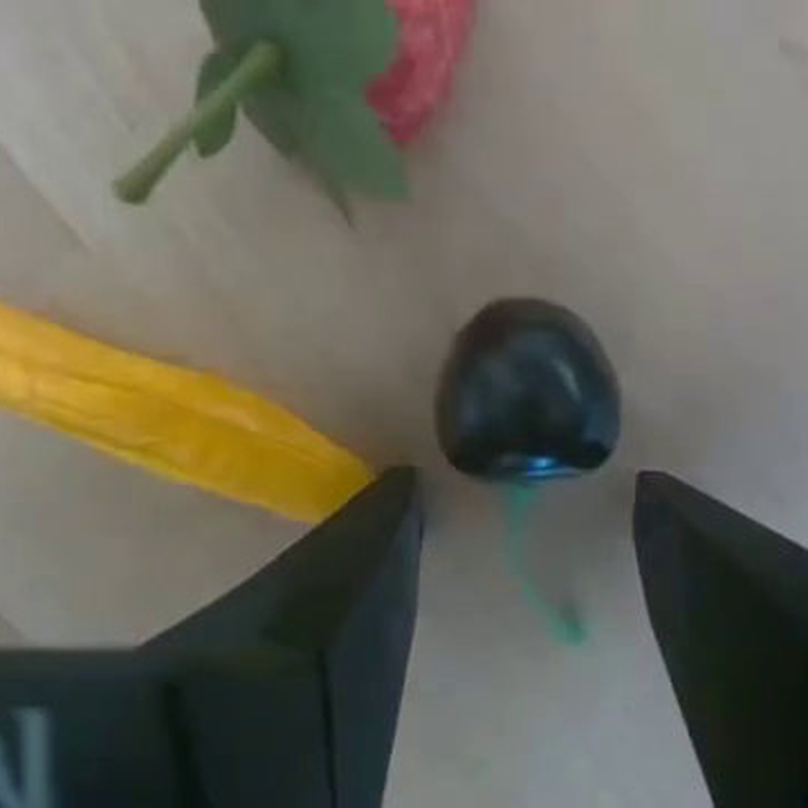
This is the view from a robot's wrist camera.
Query: How far apart are the jaw tips and the red toy strawberry? Measure in mm.
Result: The separation between the fingertips and the red toy strawberry measures 67 millimeters.
